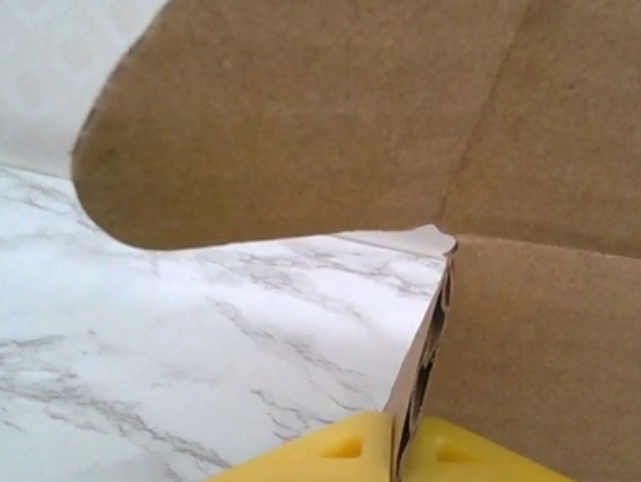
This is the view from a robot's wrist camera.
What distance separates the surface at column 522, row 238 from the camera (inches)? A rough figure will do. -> It's 3in away.
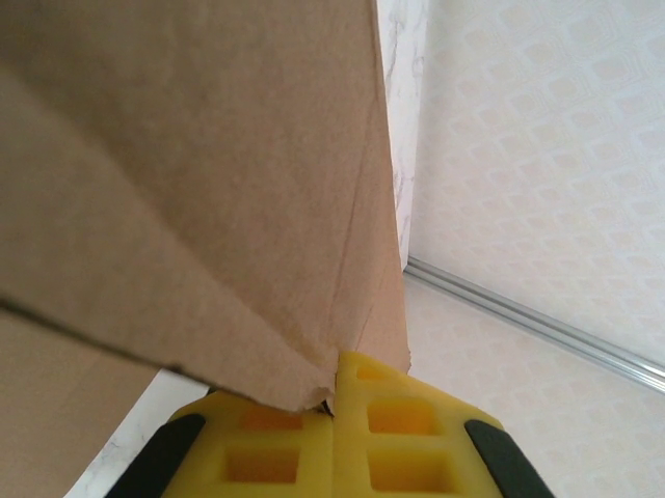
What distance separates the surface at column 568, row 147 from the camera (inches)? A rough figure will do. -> It's 20in away.
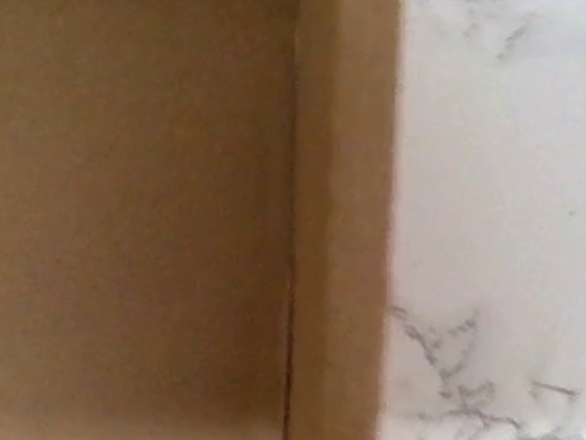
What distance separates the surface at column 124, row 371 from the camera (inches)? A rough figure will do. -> It's 6in away.
